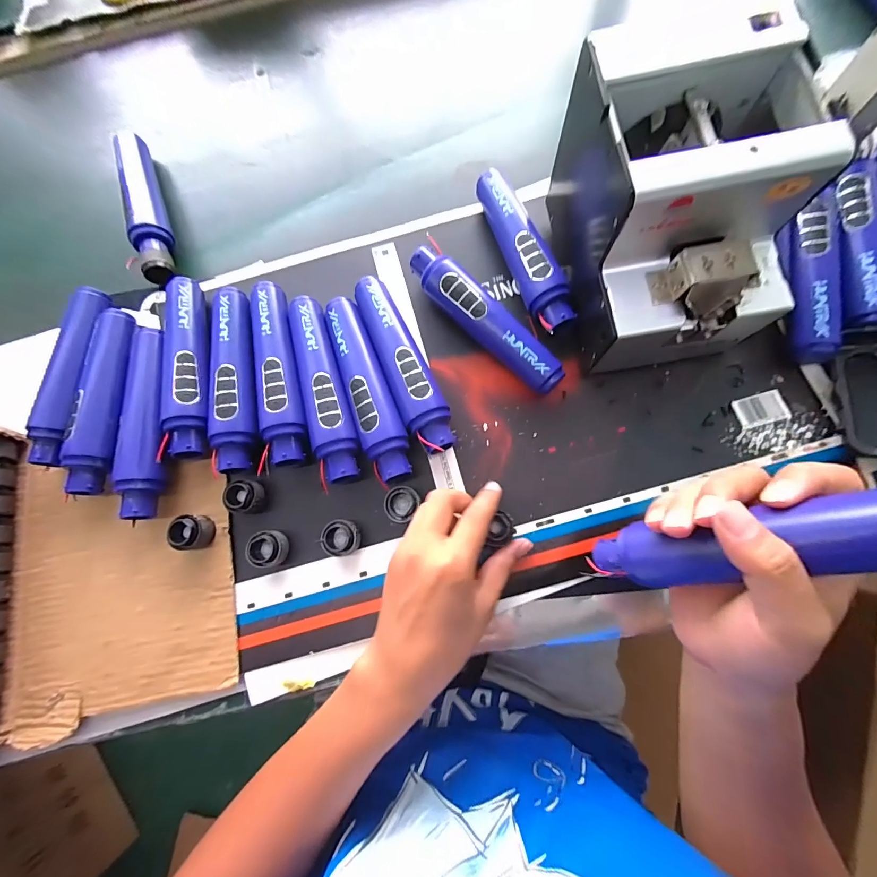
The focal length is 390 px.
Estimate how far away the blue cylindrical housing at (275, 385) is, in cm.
35.5
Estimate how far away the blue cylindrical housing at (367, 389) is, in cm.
34.6
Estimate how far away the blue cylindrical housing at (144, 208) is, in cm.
42.1
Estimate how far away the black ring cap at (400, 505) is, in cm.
33.0
